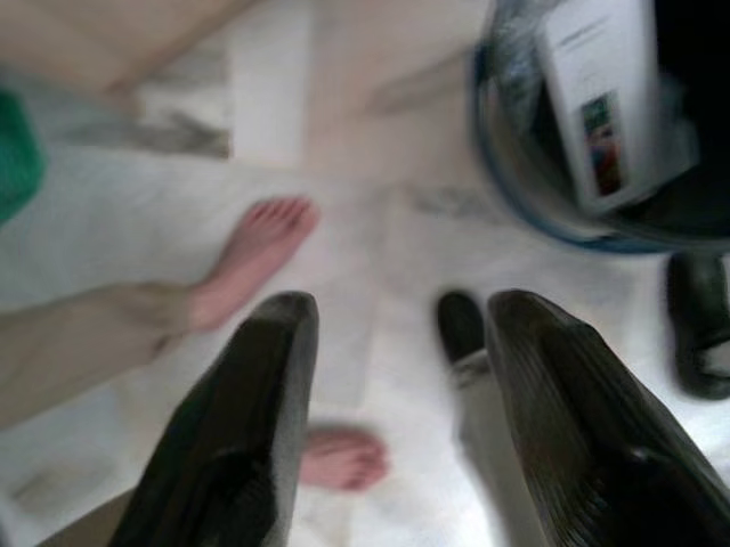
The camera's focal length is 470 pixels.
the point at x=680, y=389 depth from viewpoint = 58cm
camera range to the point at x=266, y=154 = 66cm
